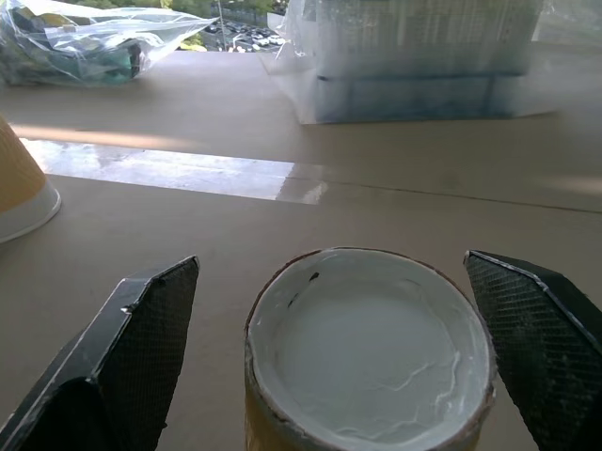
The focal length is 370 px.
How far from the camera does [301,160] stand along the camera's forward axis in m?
0.292

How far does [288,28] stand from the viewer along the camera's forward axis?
0.340m

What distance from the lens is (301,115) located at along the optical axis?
35.9cm

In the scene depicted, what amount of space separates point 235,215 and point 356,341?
17.2cm

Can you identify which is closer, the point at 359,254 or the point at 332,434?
the point at 332,434

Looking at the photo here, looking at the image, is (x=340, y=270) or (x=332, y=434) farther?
(x=340, y=270)

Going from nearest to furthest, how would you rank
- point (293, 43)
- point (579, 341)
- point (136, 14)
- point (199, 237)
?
point (579, 341) → point (199, 237) → point (293, 43) → point (136, 14)

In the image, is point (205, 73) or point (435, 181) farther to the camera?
point (205, 73)

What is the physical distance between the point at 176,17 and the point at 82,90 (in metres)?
0.166

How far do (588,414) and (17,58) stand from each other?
0.628 metres

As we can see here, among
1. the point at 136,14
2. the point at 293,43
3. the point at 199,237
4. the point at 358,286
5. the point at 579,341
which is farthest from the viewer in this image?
the point at 136,14

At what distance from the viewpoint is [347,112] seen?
14.51 inches

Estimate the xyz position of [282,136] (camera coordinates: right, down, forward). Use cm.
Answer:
(-1.1, -7.9, 32.9)

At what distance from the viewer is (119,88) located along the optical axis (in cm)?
47.6

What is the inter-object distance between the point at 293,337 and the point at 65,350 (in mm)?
40

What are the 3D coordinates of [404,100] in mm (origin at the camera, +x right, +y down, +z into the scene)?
(108, -125, 364)

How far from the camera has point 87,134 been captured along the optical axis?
0.361 m

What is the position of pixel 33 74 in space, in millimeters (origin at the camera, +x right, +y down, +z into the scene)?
(-348, -202, 488)

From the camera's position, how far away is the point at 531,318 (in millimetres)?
73

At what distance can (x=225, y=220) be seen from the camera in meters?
0.233

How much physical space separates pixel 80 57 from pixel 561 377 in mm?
565

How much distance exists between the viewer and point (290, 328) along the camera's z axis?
76 millimetres

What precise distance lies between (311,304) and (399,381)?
0.023 metres
